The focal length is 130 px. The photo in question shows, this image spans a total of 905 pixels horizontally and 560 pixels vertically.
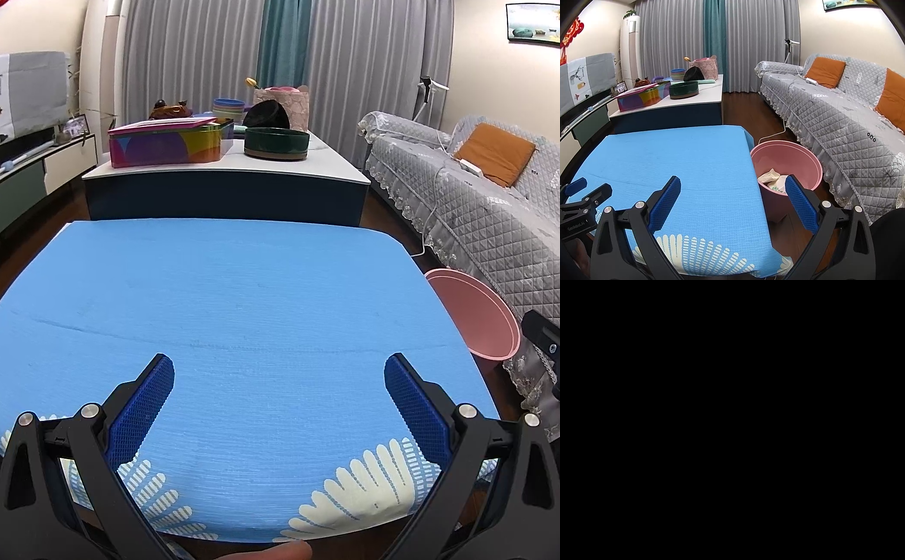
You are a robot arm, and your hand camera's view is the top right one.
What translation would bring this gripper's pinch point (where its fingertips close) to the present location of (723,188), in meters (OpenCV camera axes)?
(-0.022, 0.068, 0.150)

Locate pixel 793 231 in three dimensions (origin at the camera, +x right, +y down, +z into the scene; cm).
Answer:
(26.4, 38.8, 43.1)

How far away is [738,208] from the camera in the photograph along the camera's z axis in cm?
23.6

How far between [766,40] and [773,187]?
2.321m

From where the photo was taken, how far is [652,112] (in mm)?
466

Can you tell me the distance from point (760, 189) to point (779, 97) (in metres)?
1.024

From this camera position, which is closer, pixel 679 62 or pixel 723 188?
pixel 723 188

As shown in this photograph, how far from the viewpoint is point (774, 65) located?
154.1 centimetres

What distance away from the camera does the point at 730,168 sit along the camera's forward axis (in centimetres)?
32.9

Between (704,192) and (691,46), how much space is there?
2326 millimetres

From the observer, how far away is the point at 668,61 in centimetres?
181.8

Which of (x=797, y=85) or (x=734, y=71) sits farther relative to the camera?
(x=734, y=71)

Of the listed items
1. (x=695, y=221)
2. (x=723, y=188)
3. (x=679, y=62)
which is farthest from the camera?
(x=679, y=62)

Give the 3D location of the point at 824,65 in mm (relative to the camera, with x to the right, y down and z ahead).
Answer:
(1036, -856, 1028)

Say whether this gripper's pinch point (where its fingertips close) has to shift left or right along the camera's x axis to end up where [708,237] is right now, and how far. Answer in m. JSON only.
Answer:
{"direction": "left", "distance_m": 0.043}

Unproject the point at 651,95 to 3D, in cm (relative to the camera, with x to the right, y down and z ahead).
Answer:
(-35.1, -20.0, 47.0)

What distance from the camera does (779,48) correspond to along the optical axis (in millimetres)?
1832

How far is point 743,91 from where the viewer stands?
2.261m

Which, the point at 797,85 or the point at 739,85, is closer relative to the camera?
the point at 797,85

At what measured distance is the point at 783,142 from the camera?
484 millimetres

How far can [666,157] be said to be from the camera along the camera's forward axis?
14.39 inches

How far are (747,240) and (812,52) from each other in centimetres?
235.9

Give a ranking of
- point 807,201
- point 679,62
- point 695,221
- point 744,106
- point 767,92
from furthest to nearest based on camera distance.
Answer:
point 679,62
point 744,106
point 767,92
point 695,221
point 807,201

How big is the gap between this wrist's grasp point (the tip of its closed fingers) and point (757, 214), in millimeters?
147

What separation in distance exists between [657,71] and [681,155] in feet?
7.645

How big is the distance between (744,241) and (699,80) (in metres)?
0.914

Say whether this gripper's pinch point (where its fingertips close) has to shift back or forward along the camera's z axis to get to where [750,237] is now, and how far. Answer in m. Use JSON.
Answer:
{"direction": "forward", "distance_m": 0.055}
